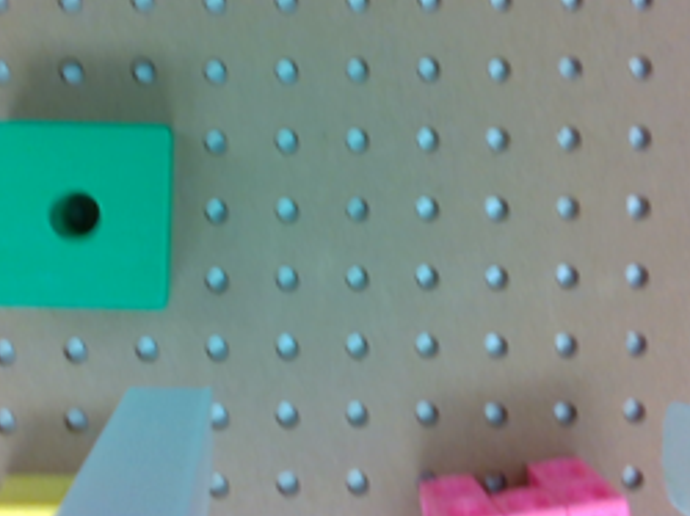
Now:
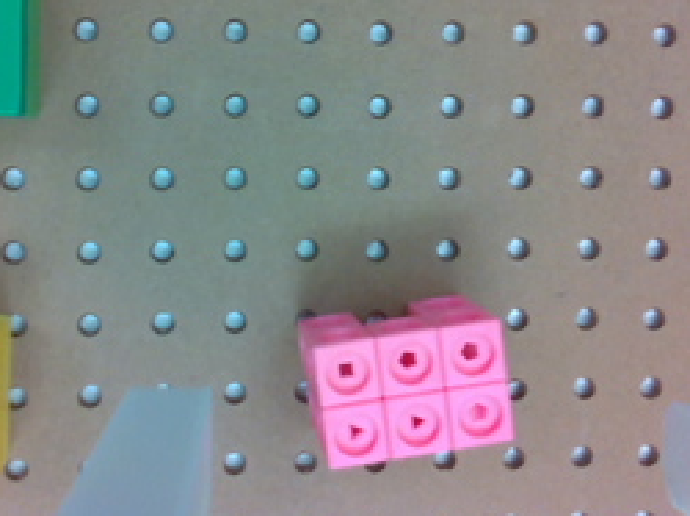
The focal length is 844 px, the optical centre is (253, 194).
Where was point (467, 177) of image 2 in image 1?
[584, 344]
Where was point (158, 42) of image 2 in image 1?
[284, 222]
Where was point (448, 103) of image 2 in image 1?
[564, 274]
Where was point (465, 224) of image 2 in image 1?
[581, 389]
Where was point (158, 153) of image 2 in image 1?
[284, 323]
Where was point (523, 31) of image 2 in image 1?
[635, 206]
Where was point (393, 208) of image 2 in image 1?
[510, 375]
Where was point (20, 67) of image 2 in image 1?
[166, 265]
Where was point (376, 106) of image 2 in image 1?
[493, 277]
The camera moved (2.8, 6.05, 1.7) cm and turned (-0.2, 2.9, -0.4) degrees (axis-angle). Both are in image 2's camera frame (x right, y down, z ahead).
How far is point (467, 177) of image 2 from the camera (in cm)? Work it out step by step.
Match in image 1: (584, 344)
Lens distortion: small
Corrected for the turn = (584, 344) rotated by (0.2, -2.9, 0.4) degrees = (534, 340)
Disparity in y = 340 - 177 = 163 px
Pixels from centre = 340 - 194 = 146 px
Depth = (focal length · move down - pixels from centre · move ahead) / disparity = (844 · 6.05 - 146 · 1.7) / 163 = (5106.2 - 248.2) / 163 = 4858 / 163 = 29.8 cm
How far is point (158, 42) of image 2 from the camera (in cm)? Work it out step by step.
Match in image 1: (284, 222)
Lens distortion: small
Corrected for the turn = (284, 222) rotated by (0.2, -2.9, 0.4) degrees = (241, 219)
Disparity in y = 219 - 42 = 177 px
Pixels from centre = 219 - 194 = 25 px
Depth = (focal length · move down - pixels from centre · move ahead) / disparity = (844 · 6.05 - 25 · 1.7) / 177 = (5106.2 - 42.5) / 177 = 5063.7 / 177 = 28.6 cm
